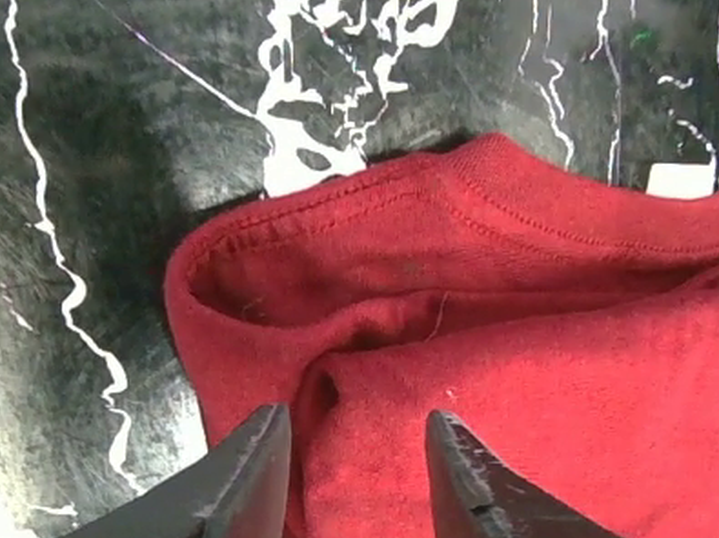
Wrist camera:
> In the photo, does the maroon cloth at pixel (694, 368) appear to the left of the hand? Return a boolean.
false
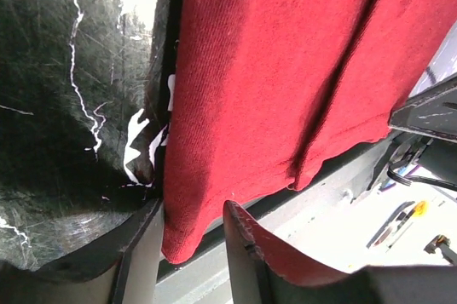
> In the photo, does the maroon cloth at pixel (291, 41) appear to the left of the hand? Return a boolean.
false
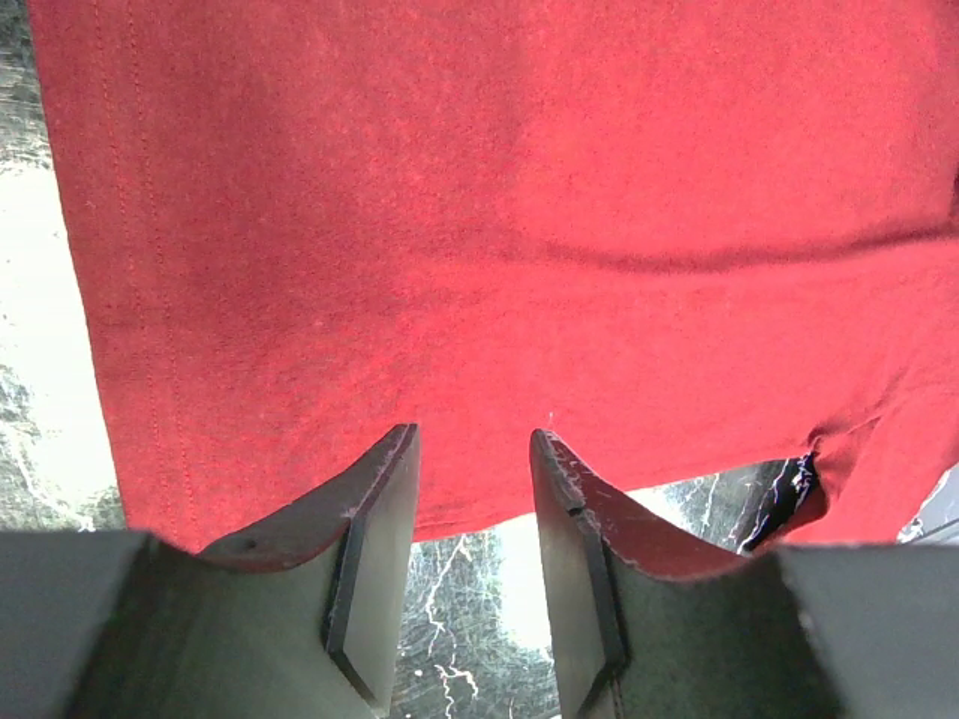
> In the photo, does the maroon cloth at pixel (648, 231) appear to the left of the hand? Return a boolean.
false
